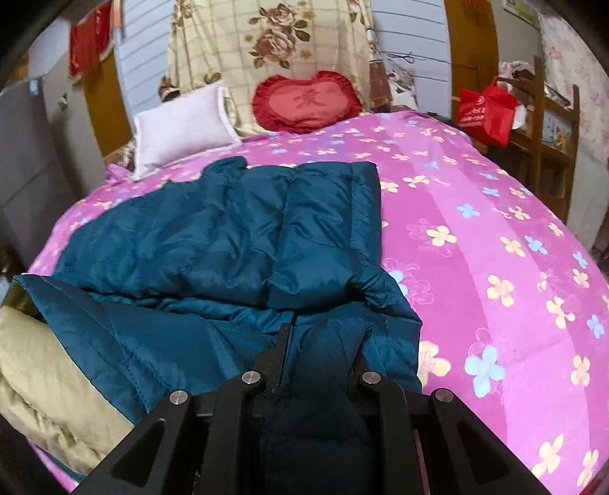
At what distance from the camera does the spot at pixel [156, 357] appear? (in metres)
Depth: 0.125 m.
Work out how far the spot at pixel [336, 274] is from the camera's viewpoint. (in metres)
0.150 m from the camera.
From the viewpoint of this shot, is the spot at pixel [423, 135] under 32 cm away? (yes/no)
no
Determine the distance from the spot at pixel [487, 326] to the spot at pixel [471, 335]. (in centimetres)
About 2.2 cm, straight-line.
